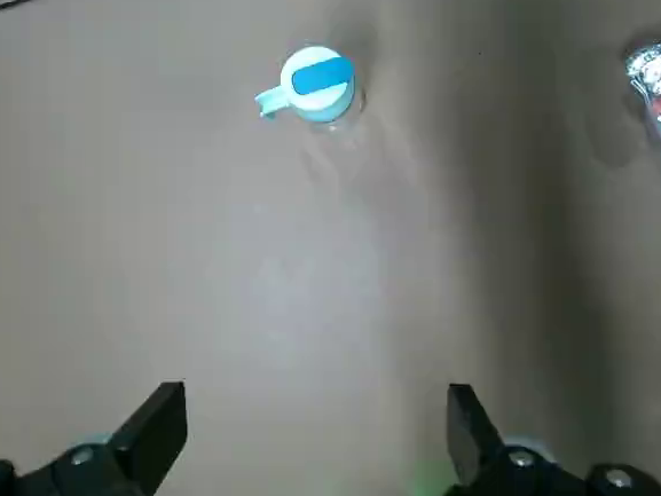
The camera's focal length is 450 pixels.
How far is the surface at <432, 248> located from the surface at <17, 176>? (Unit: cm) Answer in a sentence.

The direct distance between the surface at <432, 248> and the surface at <17, 176> works out to 58.5 cm.

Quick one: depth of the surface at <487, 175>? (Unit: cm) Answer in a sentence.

The depth at the surface at <487, 175> is 58.3 cm.

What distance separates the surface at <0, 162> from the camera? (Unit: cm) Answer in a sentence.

Looking through the camera, the surface at <0, 162> is about 62.4 cm away.

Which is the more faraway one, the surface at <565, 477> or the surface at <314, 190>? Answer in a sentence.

Of the two, the surface at <565, 477> and the surface at <314, 190>, the farther is the surface at <314, 190>.

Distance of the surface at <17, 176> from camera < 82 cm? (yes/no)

Yes

